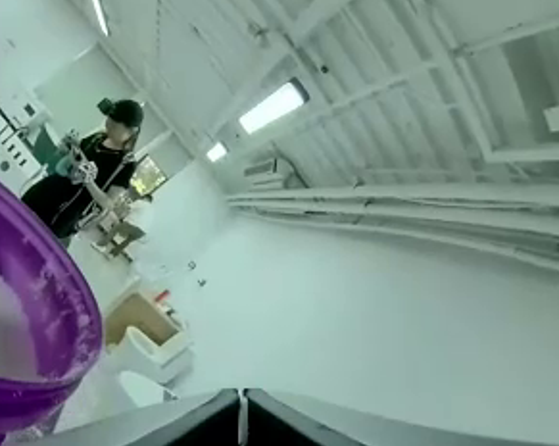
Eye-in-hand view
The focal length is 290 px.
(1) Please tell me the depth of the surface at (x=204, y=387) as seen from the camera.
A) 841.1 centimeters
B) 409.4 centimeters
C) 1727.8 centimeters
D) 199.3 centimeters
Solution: D
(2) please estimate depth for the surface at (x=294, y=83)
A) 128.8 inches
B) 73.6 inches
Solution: B
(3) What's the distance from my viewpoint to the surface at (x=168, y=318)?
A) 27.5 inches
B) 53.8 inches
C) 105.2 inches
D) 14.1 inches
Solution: C
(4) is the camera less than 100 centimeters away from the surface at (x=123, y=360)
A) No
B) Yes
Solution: A
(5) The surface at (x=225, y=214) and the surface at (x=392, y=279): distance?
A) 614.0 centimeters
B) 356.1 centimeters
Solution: B
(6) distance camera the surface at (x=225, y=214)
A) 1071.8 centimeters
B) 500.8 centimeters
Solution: B
